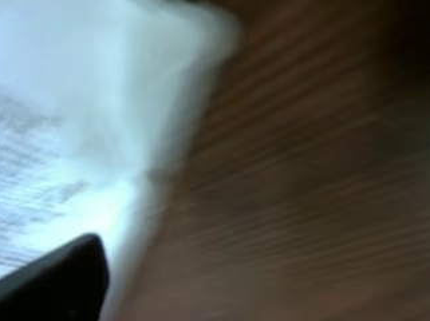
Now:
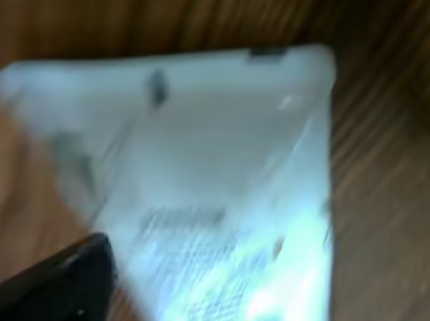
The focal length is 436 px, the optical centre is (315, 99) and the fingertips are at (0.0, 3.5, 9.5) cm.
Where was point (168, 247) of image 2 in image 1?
out of view
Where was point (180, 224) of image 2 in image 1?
out of view
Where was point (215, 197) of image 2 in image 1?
[44, 101]
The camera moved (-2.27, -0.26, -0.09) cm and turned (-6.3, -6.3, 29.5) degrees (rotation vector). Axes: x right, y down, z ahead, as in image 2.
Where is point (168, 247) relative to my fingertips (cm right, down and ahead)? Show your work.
Same point in image 1: out of view, so can't triangulate
Depth ≈ 14.1 cm
Right of the camera = (x - centre x) * depth / focal length = (168 - 315) * 14.1 / 436 = -4.8 cm
Down from the camera = (y - centre y) * depth / focal length = (247 - 99) * 14.1 / 436 = 4.8 cm
From the fingertips = (right, down, depth) - fingertips = (-4.8, 4.8, 14.1) - (0.0, 3.5, 9.5) = (-4.8, 1.3, 4.6) cm
Would the fingertips close on that exact spot? no
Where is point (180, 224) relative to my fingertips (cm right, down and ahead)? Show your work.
Same point in image 1: out of view, so can't triangulate
Depth ≈ 13.5 cm
Right of the camera = (x - centre x) * depth / focal length = (180 - 315) * 13.5 / 436 = -4.2 cm
Down from the camera = (y - centre y) * depth / focal length = (224 - 99) * 13.5 / 436 = 3.9 cm
From the fingertips = (right, down, depth) - fingertips = (-4.2, 3.9, 13.5) - (0.0, 3.5, 9.5) = (-4.2, 0.4, 4.0) cm
Would the fingertips close on that exact spot? no
